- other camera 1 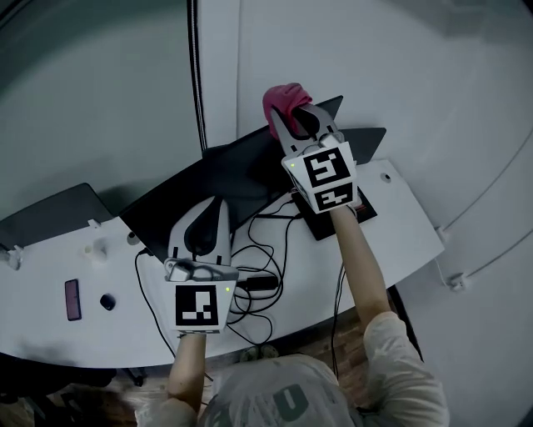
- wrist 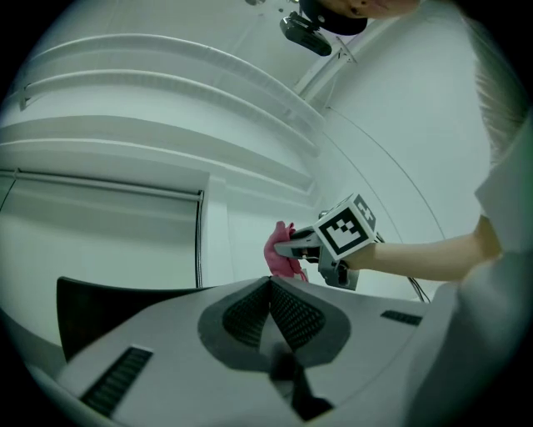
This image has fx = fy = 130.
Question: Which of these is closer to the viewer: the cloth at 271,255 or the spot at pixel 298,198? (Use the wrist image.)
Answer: the cloth at 271,255

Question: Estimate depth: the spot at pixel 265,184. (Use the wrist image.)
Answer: 931 millimetres

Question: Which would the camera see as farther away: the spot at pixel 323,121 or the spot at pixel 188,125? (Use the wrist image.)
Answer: the spot at pixel 323,121

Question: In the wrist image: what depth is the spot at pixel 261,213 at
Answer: 751 millimetres

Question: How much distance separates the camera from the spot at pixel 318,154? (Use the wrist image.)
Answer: 948 millimetres

